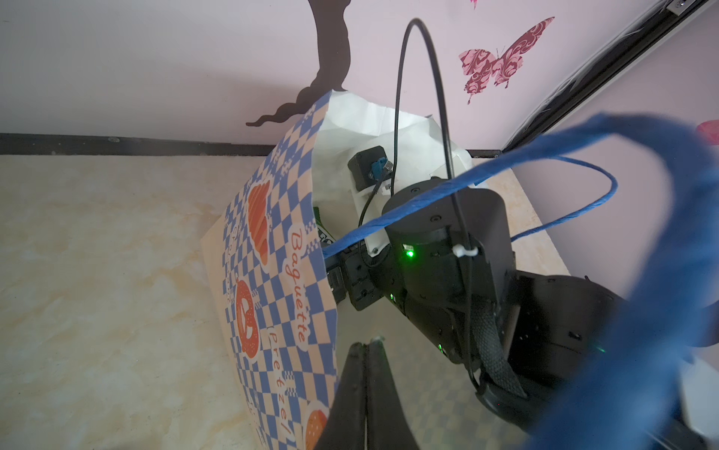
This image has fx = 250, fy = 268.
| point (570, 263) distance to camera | 26.6 inches |
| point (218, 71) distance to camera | 14.3 inches |
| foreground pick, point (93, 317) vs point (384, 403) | point (384, 403) |
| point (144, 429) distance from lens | 10.3 inches |
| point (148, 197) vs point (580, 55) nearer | point (148, 197) |
